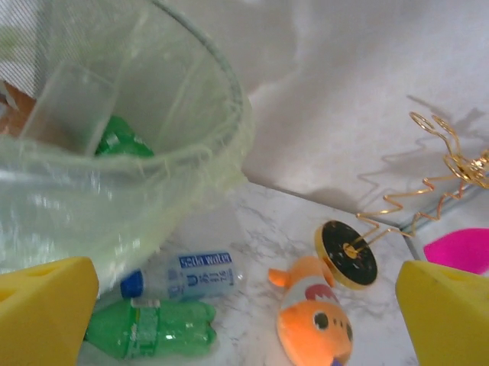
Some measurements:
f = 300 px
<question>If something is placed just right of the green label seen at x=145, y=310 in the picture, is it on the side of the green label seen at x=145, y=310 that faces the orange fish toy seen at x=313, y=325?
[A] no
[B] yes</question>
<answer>B</answer>
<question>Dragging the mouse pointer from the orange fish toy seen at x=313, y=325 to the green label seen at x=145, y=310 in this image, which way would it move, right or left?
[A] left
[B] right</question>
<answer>A</answer>
